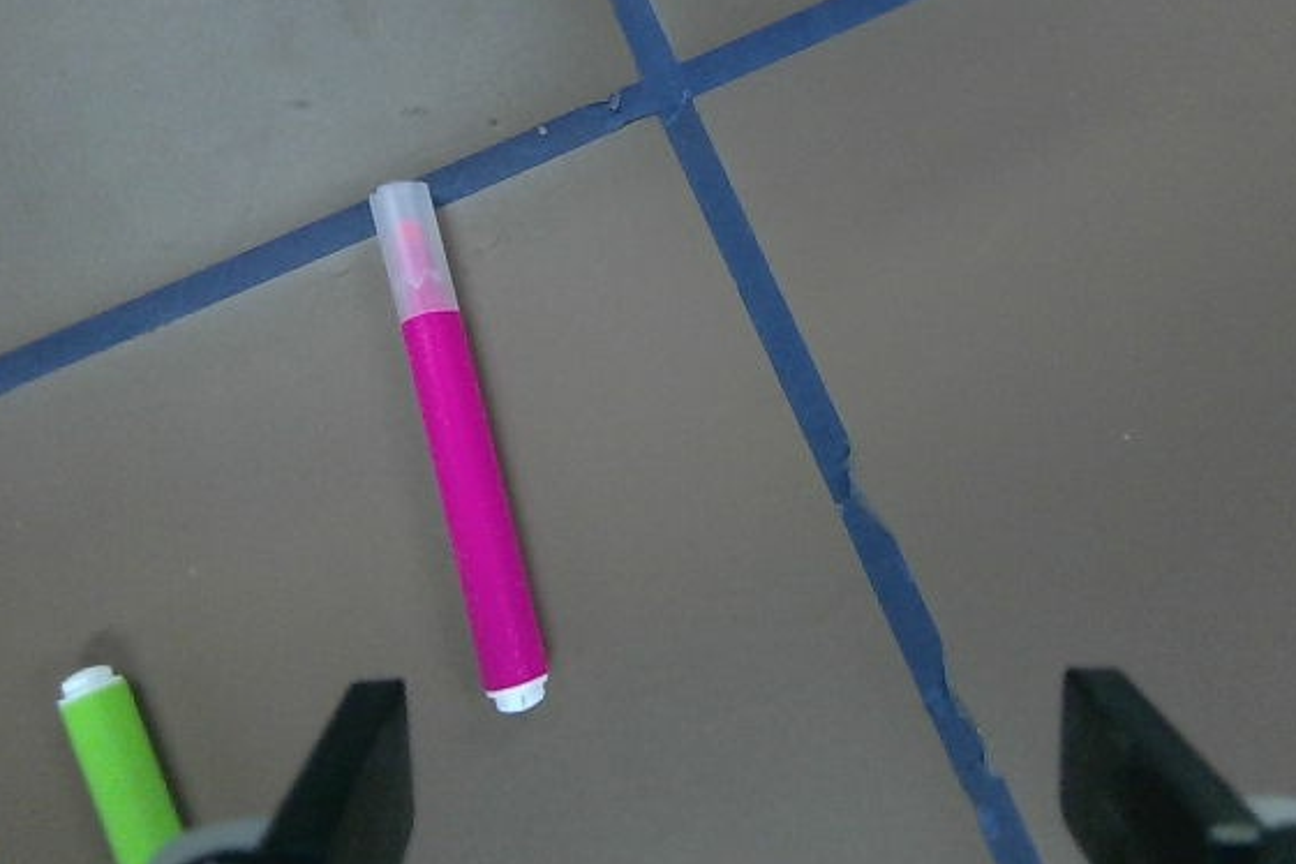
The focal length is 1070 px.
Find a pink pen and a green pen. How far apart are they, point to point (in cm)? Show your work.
Pink pen: at (463, 479), depth ~ 26.4 cm
Green pen: at (118, 768), depth ~ 25.9 cm
Difference across the image ~ 10.8 cm
Depth difference = 26.4 - 25.9 = 0.5 cm
Straight-line distance = sqrt(difference across the image**2 + depth difference**2) = sqrt(10.8**2 + 0.5**2) = 10.8 cm
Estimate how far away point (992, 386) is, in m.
0.268
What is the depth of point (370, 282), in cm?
28.4
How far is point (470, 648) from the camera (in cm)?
26.8
